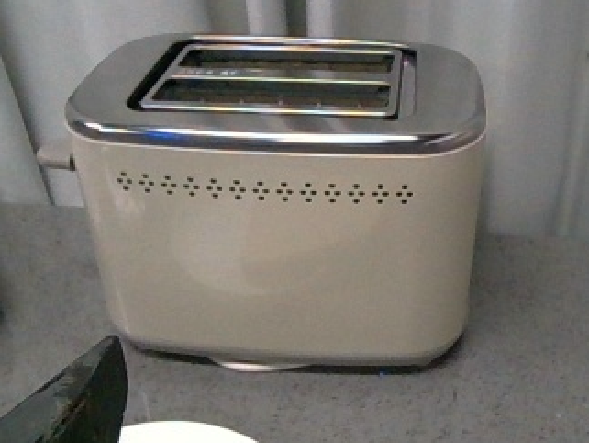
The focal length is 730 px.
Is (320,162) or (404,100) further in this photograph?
(404,100)

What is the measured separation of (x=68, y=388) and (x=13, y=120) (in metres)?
0.620

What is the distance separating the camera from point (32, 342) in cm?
53.4

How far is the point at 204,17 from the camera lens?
584mm

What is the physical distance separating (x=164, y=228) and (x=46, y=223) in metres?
0.271

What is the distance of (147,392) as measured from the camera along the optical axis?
0.487m

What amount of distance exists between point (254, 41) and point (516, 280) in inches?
10.61

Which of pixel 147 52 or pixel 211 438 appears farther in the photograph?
pixel 147 52

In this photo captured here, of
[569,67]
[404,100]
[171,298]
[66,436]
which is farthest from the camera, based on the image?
[569,67]

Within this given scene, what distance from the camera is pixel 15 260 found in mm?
623

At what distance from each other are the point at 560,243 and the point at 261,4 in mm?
314

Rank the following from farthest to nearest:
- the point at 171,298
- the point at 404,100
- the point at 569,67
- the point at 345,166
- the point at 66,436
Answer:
the point at 569,67 > the point at 171,298 > the point at 404,100 > the point at 345,166 > the point at 66,436

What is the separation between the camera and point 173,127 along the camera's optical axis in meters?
0.401

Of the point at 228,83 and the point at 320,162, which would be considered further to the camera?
the point at 228,83

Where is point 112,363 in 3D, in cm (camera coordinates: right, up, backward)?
(-2.3, -1.8, -9.7)

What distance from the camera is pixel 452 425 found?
1.464 feet

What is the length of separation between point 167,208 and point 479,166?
18.1 cm

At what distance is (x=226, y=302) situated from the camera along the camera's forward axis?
460 mm

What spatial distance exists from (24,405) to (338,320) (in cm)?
37.5

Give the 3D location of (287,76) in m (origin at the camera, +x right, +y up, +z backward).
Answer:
(-0.004, 0.090, -0.450)

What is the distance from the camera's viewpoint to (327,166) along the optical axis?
39.4cm

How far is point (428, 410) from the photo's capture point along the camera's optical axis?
0.458 metres

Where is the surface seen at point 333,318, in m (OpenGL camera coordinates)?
(0.024, -0.060, -0.454)
